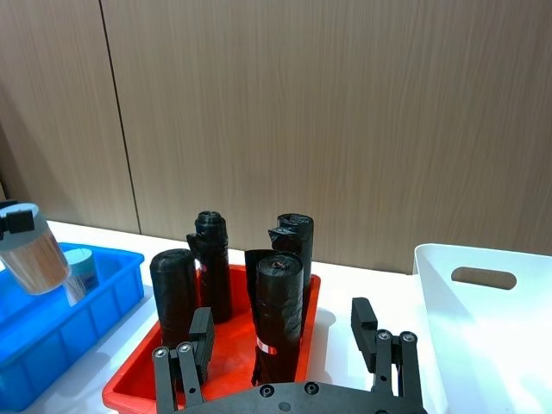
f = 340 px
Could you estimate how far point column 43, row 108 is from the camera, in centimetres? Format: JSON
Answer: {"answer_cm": 72.3}
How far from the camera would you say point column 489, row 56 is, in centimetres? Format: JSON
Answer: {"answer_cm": 45.4}
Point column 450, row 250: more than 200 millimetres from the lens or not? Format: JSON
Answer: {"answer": true}
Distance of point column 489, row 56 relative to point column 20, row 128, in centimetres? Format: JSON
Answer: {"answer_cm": 92.0}
